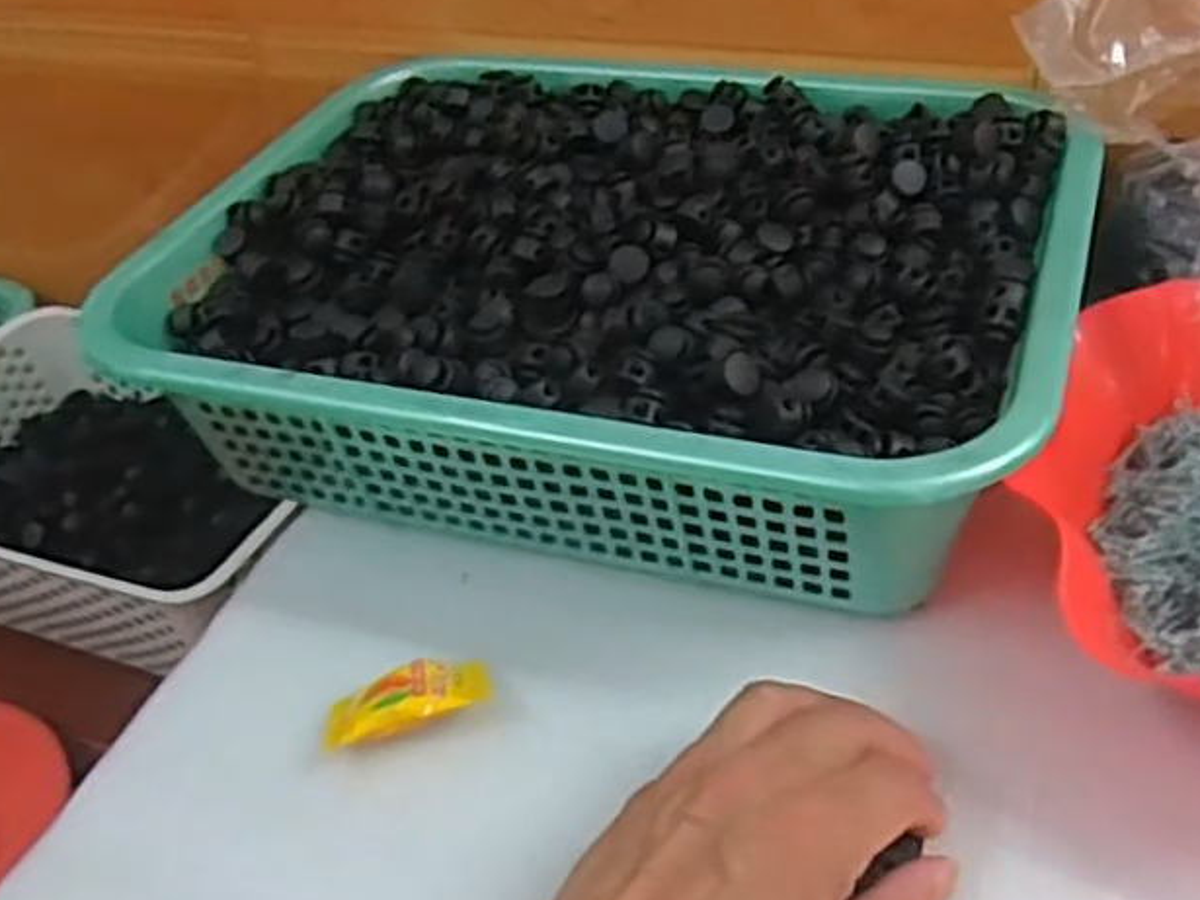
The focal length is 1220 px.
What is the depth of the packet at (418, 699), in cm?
43.7
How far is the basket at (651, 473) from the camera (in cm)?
54.8
